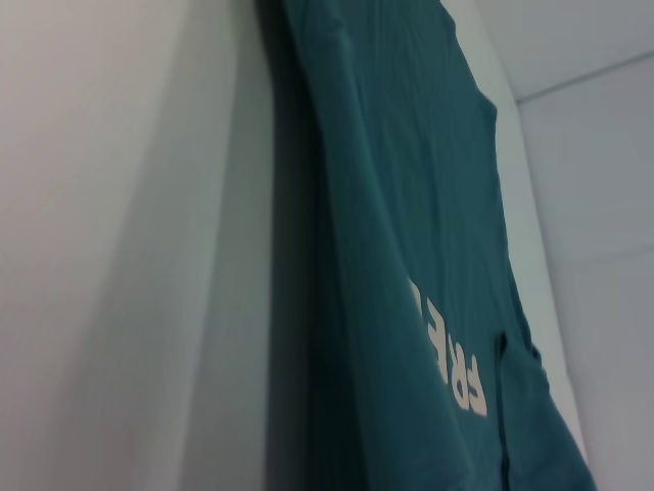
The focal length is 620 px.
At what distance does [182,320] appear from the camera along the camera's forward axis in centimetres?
19.8

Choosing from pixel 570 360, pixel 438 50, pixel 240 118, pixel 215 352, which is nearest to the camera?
pixel 215 352

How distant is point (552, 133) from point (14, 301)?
1.158m

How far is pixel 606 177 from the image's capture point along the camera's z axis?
1074 millimetres

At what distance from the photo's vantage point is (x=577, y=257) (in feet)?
3.397

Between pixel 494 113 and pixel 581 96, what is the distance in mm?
433

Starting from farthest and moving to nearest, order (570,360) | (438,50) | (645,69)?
(645,69), (570,360), (438,50)

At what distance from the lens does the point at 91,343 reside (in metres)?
0.164

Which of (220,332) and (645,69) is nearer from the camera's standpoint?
(220,332)

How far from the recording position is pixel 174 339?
193 mm

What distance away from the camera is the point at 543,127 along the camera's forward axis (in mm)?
1181

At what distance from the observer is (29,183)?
159 millimetres

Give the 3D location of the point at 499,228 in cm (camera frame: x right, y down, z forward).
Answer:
(20.2, -2.4, 70.8)

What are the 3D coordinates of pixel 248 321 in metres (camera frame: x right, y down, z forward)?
(-0.026, 0.027, 0.230)

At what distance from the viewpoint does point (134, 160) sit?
196 millimetres

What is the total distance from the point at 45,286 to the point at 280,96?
171mm

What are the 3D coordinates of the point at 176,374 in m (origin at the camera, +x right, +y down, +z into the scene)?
(-0.044, 0.038, 0.189)

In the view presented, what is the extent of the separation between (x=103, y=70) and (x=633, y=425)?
2.971ft

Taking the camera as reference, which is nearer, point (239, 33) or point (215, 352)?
point (215, 352)

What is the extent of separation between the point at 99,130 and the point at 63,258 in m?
0.044

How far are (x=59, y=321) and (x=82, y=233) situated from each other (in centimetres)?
2.6

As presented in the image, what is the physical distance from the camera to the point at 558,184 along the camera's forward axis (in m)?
1.113

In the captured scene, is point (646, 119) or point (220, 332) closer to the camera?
point (220, 332)
